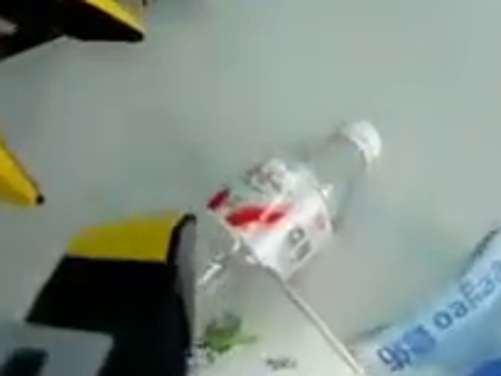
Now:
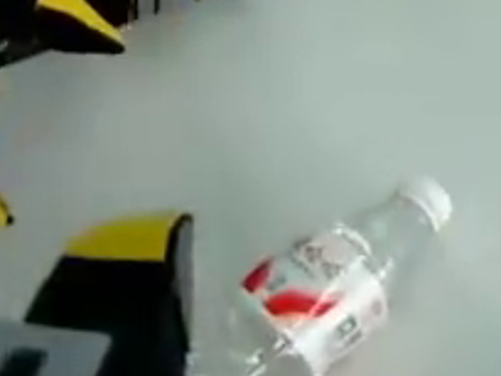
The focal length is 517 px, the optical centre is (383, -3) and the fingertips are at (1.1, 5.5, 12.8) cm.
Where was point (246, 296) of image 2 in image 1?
[211, 214]
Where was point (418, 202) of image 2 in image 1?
[354, 139]
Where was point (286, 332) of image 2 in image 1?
[243, 237]
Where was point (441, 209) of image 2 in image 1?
[373, 145]
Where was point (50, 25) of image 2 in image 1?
[70, 14]
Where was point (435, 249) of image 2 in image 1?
[371, 177]
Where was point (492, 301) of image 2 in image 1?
[423, 218]
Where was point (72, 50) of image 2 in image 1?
[89, 38]
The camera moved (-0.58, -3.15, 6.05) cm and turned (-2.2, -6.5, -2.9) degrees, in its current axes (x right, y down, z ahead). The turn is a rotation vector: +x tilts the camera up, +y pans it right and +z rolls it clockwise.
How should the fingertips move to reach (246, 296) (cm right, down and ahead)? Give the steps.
Match in image 1: (211, 214)
Lens distortion: too large to triangulate
Estimated depth: about 19.3 cm
Right of the camera: about -6.0 cm
Down from the camera: about 13.1 cm
Offset = (right, down, depth) - fingertips = (-6.0, 13.1, 19.3) - (1.1, 5.5, 12.8) = (-7.1, 7.6, 6.5) cm
Between the fingers? no
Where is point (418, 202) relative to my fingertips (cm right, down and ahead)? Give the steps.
Match in image 1: (354, 139)
Lens distortion: too large to triangulate
Estimated depth: about 25.0 cm
Right of the camera: about 1.8 cm
Down from the camera: about 10.5 cm
Offset = (right, down, depth) - fingertips = (1.8, 10.5, 25.0) - (1.1, 5.5, 12.8) = (0.7, 5.0, 12.2) cm
Between the fingers? no
